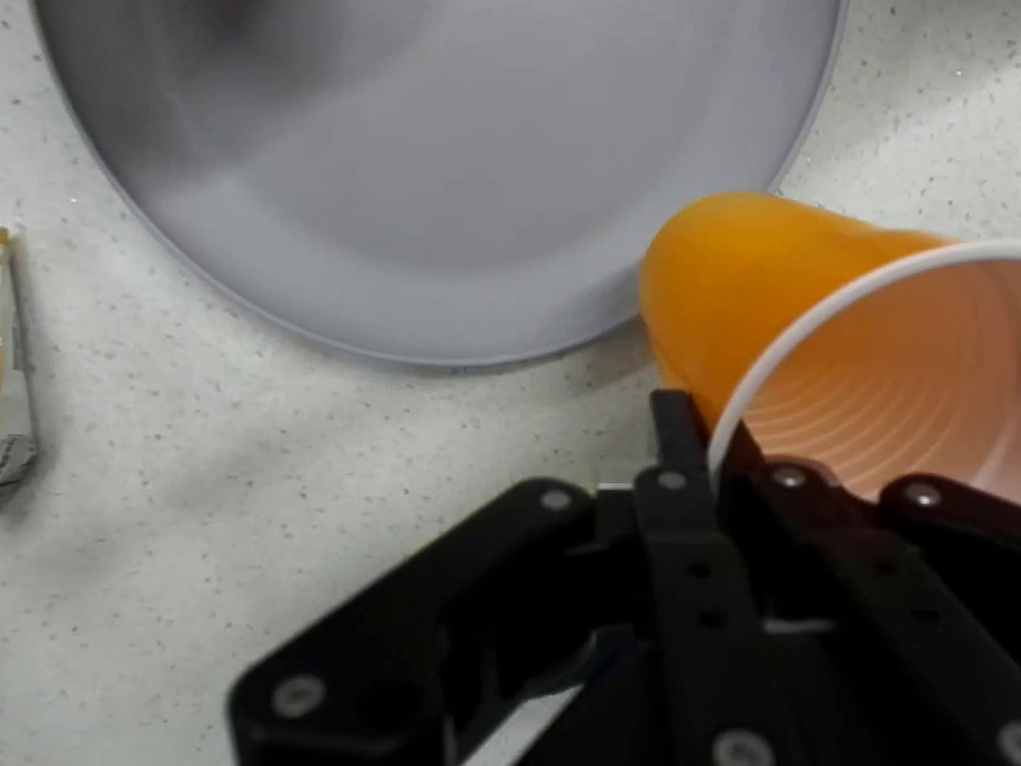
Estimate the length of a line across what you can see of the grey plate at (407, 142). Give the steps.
Actual size ~ 23.8 cm
Edges: (104, 165), (786, 165)
Size in the image = 786 - 104 = 682 px
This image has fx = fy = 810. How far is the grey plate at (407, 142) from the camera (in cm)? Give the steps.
Depth = focal length * actual size / size in the image = 810 * 23.8 / 682 = 28.3 cm
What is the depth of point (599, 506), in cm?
12.9
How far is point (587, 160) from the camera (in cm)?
28.9
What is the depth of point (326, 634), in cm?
9.5
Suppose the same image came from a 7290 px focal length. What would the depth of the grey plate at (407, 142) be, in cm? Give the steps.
Depth = focal length * actual size / size in the image = 7290 * 23.8 / 682 = 254.4 cm
